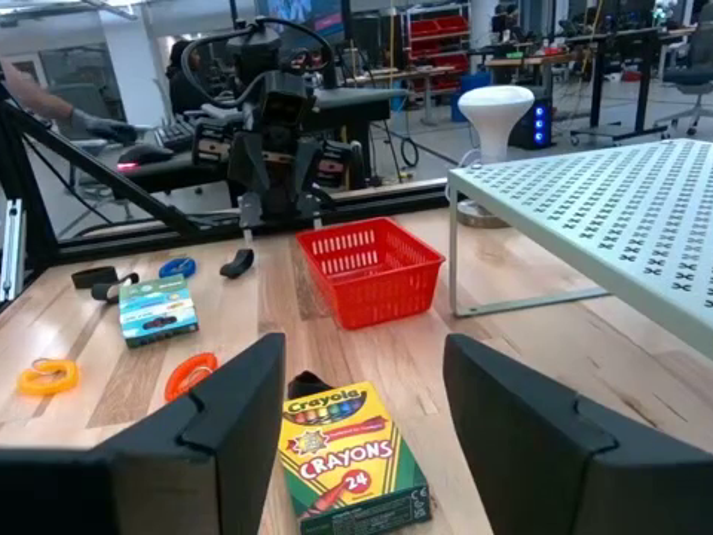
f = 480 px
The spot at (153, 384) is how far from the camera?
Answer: About 402 millimeters
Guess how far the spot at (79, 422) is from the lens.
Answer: About 361 millimeters
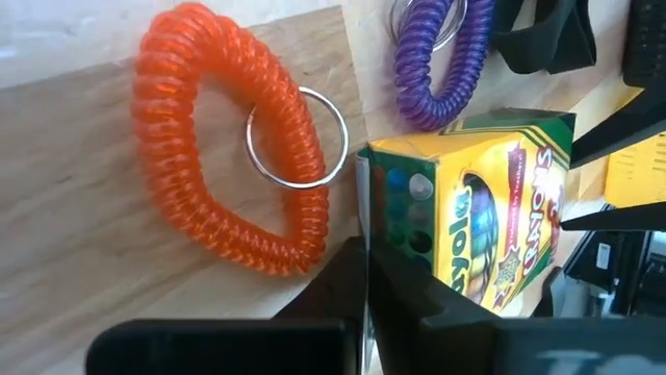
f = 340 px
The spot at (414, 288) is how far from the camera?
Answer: About 69 millimeters
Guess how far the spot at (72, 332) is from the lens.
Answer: About 55 millimeters
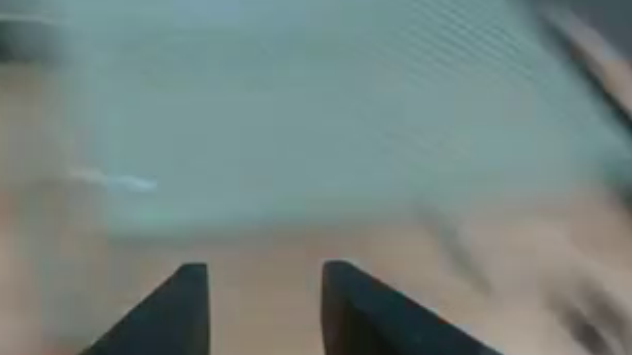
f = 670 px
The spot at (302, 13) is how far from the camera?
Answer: About 347 millimeters
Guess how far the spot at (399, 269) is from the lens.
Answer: About 466 millimeters
